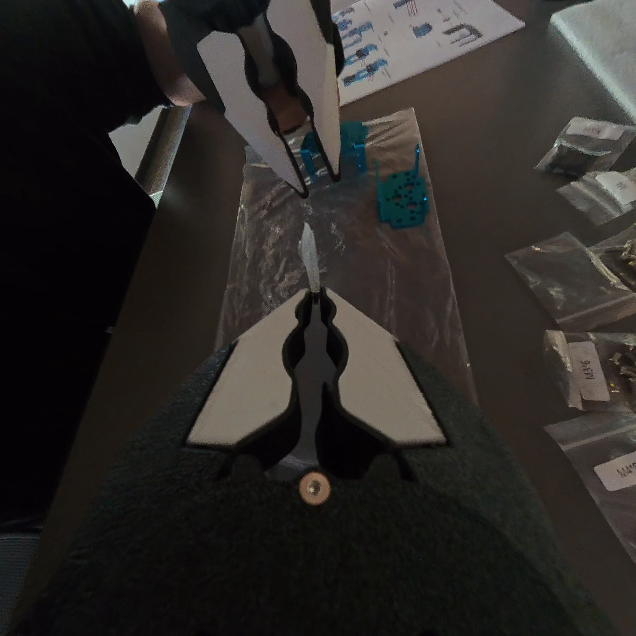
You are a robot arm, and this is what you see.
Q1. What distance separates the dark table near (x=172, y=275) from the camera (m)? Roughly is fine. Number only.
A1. 0.26

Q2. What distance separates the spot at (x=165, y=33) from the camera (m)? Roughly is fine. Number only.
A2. 0.30

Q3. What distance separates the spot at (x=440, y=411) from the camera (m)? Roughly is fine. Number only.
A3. 0.07

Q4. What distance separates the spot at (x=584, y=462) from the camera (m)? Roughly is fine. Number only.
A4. 0.12

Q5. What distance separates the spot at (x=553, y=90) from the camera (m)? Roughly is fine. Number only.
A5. 0.22

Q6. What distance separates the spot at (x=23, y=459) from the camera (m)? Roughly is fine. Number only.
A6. 0.22

